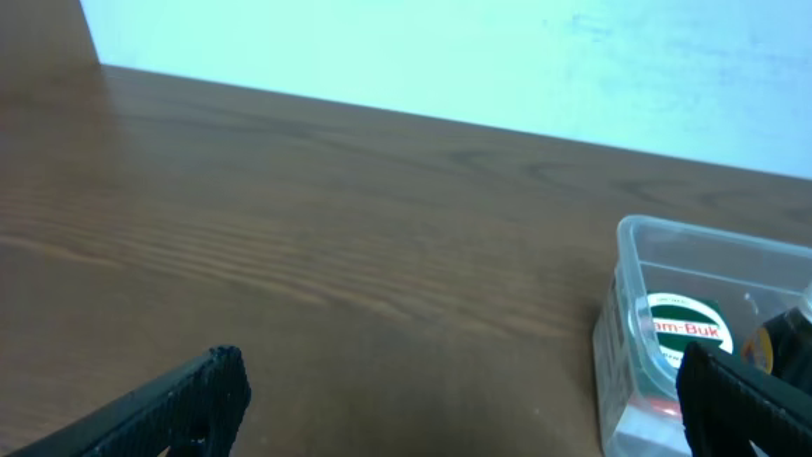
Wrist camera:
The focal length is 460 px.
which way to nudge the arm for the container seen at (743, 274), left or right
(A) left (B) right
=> B
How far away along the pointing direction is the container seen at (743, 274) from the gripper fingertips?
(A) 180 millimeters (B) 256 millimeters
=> A
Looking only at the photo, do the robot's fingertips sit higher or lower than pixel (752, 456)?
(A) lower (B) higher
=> B
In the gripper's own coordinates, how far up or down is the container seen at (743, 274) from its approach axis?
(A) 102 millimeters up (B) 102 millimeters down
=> B
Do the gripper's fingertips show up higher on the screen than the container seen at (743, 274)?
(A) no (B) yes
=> A
